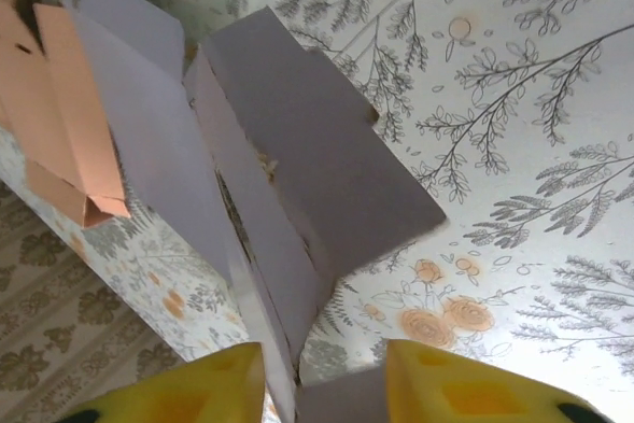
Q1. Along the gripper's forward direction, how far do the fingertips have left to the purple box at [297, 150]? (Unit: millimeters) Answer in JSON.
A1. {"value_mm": 36}

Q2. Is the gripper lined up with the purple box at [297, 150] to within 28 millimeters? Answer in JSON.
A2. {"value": false}

